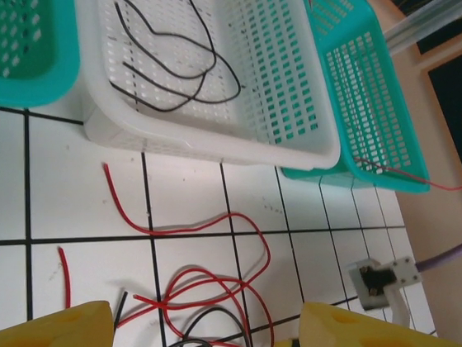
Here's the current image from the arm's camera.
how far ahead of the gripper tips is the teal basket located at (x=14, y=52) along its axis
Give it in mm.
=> 145 millimetres.
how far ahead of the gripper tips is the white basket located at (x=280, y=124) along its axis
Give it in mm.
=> 298 millimetres.
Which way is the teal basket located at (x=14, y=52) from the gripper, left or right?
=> Left.
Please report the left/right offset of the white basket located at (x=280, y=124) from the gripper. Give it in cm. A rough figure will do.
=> 9 centimetres to the right.
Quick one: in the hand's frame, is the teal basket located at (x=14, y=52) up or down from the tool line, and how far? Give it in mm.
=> 64 millimetres up.
